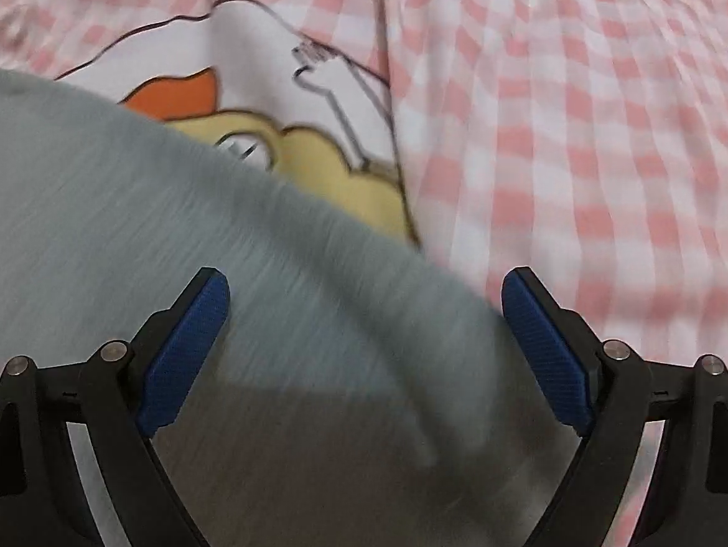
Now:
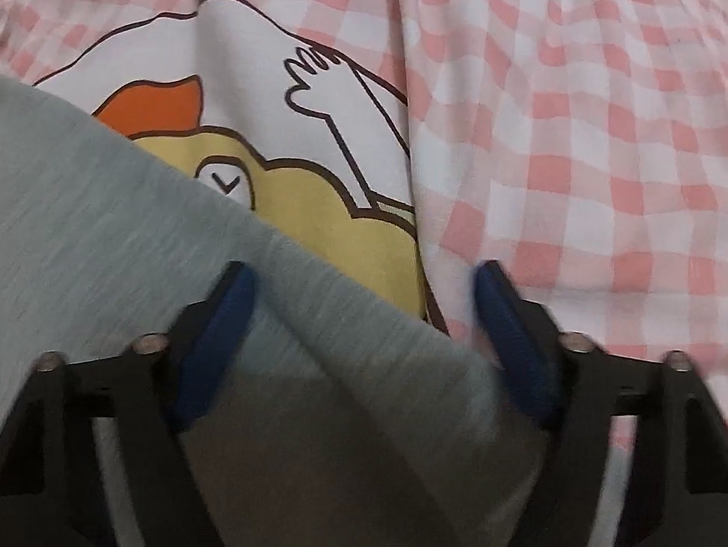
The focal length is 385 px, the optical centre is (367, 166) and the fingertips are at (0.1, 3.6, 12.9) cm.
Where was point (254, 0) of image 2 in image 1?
[263, 2]
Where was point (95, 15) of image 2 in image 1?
[112, 16]
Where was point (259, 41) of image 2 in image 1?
[270, 35]
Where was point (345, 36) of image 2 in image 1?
[340, 34]
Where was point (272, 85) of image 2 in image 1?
[283, 69]
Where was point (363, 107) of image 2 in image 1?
[355, 90]
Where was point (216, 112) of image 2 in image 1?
[234, 95]
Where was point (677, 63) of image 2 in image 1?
[634, 53]
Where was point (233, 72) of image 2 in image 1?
[250, 60]
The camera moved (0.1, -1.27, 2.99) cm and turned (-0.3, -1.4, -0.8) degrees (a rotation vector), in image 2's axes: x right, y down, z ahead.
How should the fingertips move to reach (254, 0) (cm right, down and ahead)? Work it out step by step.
Same point in image 1: (263, 2)
Lens distortion: significant, but it mostly cancels in the depth
Corrected for the turn = (263, 2) rotated by (0.3, 1.4, 0.8) degrees = (275, -1)
Disparity in x = 275 − 254 = 21 px
Pixels from centre = 275 − 367 = -92 px
Depth = (focal length × move right − pixels from centre × move ahead) ÷ disparity = (385 × 0.1 − (-92) × 2.99) ÷ 21 = (38.5 − (-275.08)) ÷ 21 = 313.58 ÷ 21 = 14.9 cm
Right of the camera ≈ -4.9 cm
Down from the camera ≈ -7.2 cm
Offset = (right, down, depth) − fingertips = (-4.9, -7.2, 14.9) − (0.1, 3.6, 12.9) = (-5.0, -10.8, 2.0) cm
Between the fingers? no
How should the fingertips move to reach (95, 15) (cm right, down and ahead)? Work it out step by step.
Same point in image 1: (112, 16)
Lens distortion: too large to triangulate
Estimated depth ≈ 18.6 cm
Right of the camera ≈ -17.4 cm
Down from the camera ≈ -9.7 cm
Offset = (right, down, depth) − fingertips = (-17.4, -9.7, 18.6) − (0.1, 3.6, 12.9) = (-17.5, -13.3, 5.7) cm
Between the fingers? no
